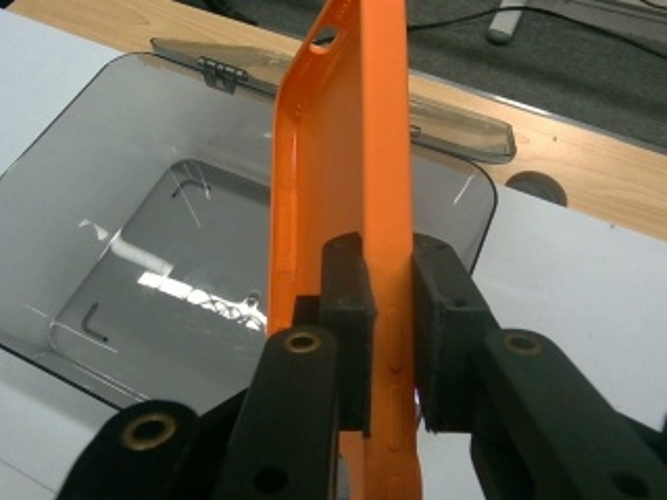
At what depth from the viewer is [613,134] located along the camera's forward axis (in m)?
1.190

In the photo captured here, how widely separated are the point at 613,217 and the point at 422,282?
1.091 ft

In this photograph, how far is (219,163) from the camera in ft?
1.146

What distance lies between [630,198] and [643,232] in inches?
1.21

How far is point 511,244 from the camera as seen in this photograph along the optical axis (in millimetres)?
314

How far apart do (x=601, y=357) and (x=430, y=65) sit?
3.963 ft

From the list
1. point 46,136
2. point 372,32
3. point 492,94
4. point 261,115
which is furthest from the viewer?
point 492,94

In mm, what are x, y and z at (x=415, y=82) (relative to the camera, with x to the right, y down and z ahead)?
(76, -155, 415)

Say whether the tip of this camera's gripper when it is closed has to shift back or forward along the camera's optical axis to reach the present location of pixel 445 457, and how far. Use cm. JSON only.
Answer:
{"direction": "forward", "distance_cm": 14.4}

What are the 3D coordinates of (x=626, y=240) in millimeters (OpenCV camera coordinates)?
(207, -7, 314)

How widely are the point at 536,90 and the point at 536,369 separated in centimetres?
139.8

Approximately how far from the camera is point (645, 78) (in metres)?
1.281

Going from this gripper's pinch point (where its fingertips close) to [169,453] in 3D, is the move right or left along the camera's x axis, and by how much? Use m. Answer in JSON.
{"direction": "left", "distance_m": 0.030}

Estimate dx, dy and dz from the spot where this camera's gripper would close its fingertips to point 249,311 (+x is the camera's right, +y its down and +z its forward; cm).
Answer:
(-6.6, 3.4, 18.4)

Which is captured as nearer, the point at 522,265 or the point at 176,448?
the point at 176,448

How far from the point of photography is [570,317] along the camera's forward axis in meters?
0.290

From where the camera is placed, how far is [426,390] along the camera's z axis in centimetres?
7.9

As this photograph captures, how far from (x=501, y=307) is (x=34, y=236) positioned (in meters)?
0.288

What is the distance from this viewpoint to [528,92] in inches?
49.60

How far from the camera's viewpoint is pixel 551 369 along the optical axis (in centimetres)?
6.3

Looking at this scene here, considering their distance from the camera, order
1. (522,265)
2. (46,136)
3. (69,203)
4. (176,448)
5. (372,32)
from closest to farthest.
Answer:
(176,448), (372,32), (46,136), (69,203), (522,265)

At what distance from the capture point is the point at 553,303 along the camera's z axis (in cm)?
29.5

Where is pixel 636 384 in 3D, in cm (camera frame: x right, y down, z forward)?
(18.6, 8.2, 27.2)

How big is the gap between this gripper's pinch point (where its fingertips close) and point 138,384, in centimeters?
22.2

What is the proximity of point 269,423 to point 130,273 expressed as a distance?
0.939 feet

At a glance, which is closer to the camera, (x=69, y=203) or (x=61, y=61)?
(x=69, y=203)
